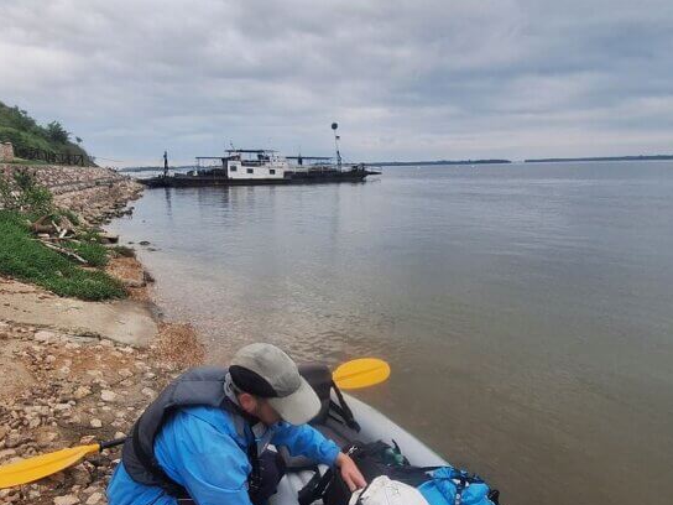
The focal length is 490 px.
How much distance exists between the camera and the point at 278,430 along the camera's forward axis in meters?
3.10

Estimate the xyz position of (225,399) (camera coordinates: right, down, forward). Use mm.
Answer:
(-583, 776, 2423)

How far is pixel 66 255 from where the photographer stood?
35.9ft

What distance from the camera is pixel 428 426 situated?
6198mm

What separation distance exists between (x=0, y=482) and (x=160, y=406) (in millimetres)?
1769

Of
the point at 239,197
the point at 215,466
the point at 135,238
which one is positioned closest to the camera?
the point at 215,466

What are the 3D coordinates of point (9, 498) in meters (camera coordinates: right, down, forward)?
(-2.35, 1.77, 3.05)

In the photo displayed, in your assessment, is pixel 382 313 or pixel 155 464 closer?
pixel 155 464

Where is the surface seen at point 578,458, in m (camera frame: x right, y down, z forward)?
(2.66, 2.35, 5.63)

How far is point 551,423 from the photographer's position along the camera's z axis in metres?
6.43

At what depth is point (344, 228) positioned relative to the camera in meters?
26.6

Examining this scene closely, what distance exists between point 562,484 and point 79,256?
10821mm

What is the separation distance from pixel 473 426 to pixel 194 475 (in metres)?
4.80

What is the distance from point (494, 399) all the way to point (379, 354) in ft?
7.02

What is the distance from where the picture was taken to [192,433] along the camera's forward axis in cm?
229

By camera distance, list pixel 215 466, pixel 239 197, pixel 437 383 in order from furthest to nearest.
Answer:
1. pixel 239 197
2. pixel 437 383
3. pixel 215 466

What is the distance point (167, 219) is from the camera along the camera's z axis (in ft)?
98.3

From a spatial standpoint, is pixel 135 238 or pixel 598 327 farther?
pixel 135 238

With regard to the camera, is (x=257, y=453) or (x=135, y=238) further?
(x=135, y=238)

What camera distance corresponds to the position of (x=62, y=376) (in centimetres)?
509

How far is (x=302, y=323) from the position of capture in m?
10.2

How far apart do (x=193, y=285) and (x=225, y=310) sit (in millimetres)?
2768

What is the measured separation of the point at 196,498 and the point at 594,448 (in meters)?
5.27
